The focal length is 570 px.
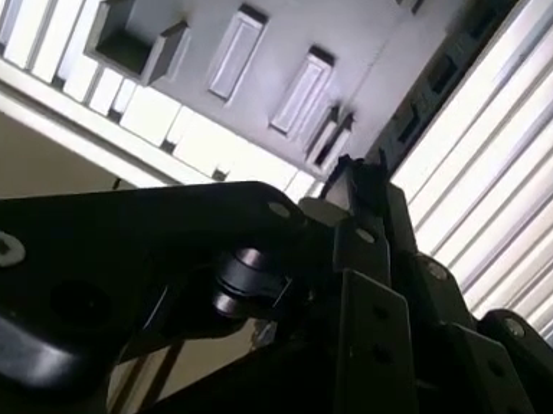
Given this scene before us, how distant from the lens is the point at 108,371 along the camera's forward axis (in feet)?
0.24

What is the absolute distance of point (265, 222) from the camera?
10.5 cm

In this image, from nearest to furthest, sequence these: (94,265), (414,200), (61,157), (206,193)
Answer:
(94,265) < (206,193) < (414,200) < (61,157)

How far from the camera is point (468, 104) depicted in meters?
0.35

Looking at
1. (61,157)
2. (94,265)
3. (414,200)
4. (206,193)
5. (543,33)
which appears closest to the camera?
(94,265)

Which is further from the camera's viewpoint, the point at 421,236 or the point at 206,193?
the point at 421,236

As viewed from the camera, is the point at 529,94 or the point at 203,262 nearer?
the point at 203,262

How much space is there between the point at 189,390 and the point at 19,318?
22 mm

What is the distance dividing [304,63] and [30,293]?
0.29 m

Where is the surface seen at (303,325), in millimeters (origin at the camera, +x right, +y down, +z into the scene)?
(5, 21, 99)

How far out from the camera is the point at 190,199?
0.10m

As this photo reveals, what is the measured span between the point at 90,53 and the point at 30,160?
0.413 ft

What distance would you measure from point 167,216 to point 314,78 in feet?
0.89

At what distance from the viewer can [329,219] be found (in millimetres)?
125

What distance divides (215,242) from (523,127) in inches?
12.40

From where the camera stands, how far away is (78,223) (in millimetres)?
86

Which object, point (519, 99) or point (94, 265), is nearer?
point (94, 265)

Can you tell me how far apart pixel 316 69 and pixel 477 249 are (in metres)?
0.17

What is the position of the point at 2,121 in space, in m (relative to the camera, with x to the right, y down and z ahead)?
(-0.185, -0.058, 0.414)

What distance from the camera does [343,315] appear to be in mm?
85

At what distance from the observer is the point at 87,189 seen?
431 millimetres

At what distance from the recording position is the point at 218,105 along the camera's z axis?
1.223 ft

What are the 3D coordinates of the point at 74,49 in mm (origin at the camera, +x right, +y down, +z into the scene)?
(-127, -100, 382)
